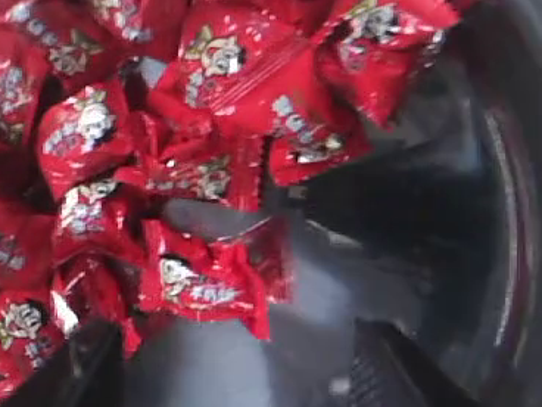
* **the spot at (136, 406)/the spot at (439, 233) closer to camera:** the spot at (439, 233)
